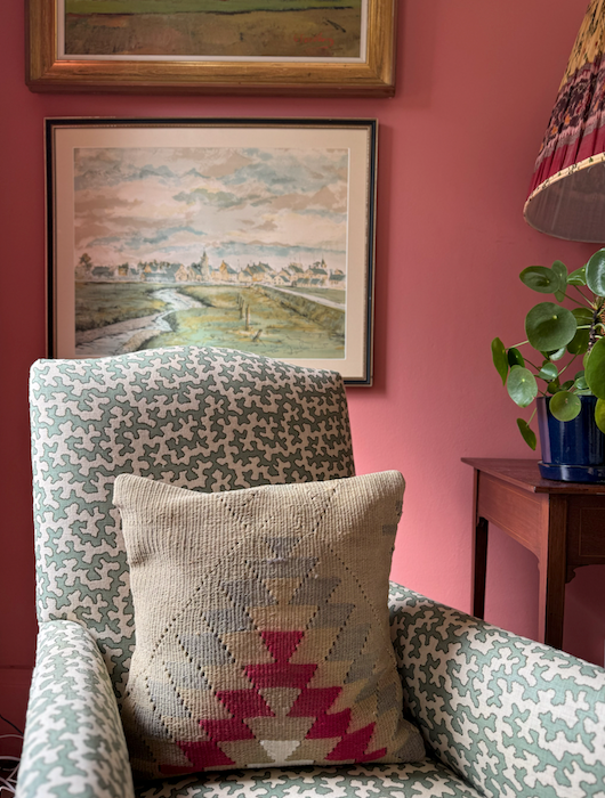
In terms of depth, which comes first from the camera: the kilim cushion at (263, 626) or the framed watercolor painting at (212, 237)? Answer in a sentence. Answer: The kilim cushion is closer to the camera.
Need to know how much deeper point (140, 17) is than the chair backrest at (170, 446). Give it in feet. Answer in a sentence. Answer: My estimate is 1.9 ft.
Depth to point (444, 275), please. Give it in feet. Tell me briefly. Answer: About 7.1 ft from the camera.
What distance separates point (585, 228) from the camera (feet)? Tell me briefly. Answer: 6.4 ft or so.
